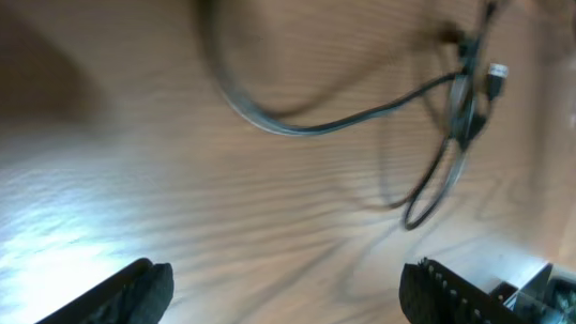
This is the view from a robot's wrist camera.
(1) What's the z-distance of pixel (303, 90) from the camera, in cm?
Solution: 18.3cm.
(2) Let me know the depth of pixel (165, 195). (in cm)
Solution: 15.0cm.
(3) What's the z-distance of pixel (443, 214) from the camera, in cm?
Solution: 34.4cm.
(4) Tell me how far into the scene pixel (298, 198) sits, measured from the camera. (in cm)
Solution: 20.4cm.
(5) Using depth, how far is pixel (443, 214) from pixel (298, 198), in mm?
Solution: 206mm.
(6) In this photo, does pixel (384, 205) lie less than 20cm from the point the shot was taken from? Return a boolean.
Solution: False
